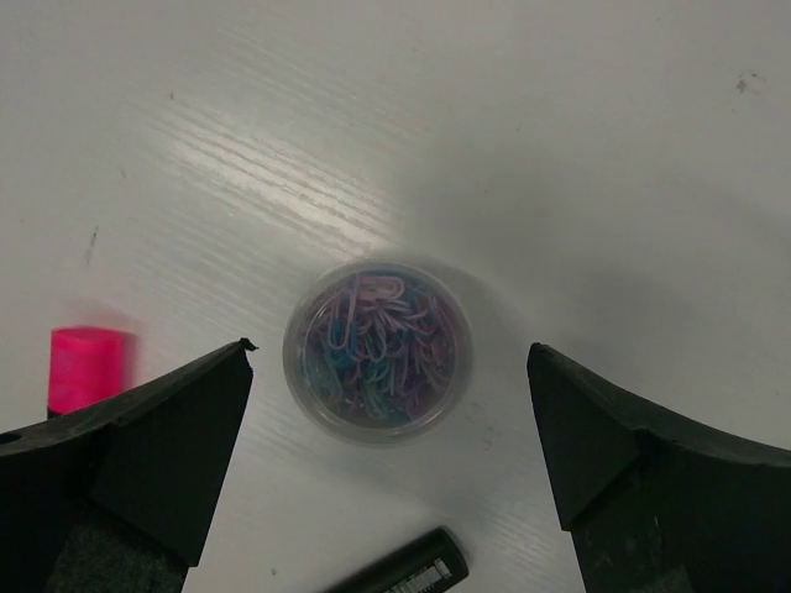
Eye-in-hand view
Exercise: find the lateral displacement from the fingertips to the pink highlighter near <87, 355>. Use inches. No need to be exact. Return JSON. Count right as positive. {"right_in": -5}
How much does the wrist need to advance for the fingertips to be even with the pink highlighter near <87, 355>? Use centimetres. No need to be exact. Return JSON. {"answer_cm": 2}
